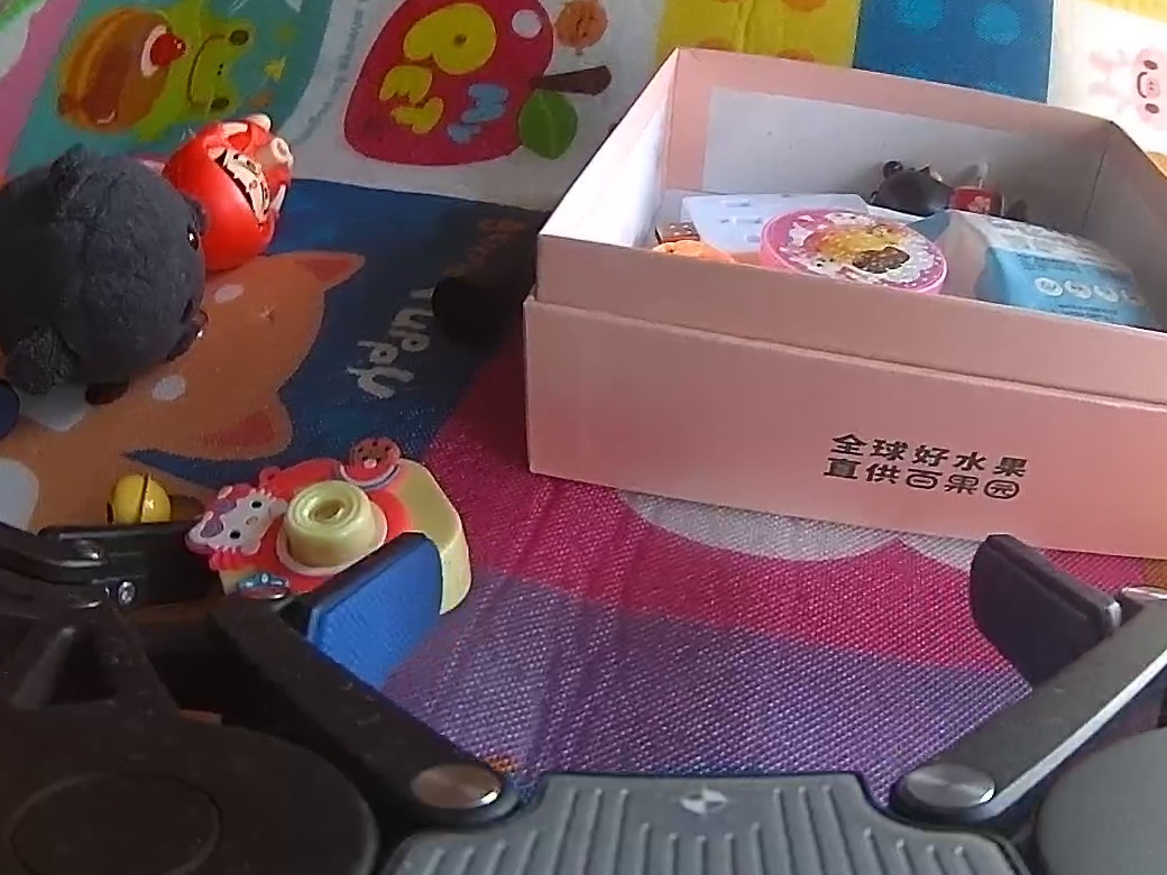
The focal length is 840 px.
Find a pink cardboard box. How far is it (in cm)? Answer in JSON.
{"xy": [676, 378], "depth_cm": 19.0}
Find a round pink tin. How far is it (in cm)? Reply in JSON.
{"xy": [856, 247], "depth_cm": 24.2}
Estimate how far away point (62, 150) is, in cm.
37.5
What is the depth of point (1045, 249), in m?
0.25
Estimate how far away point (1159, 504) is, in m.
0.19
